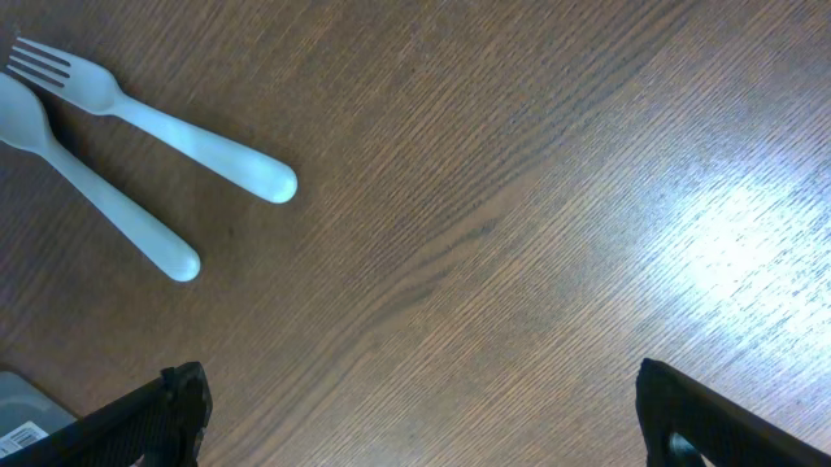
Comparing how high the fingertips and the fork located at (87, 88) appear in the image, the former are lower.
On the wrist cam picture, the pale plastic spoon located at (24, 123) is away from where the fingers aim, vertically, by 30 millimetres up.
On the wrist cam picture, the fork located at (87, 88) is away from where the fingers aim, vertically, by 48 millimetres up.
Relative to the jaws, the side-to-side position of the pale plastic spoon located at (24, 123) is 213 millimetres left.
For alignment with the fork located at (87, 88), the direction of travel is left.
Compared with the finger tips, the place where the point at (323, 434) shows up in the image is lower.
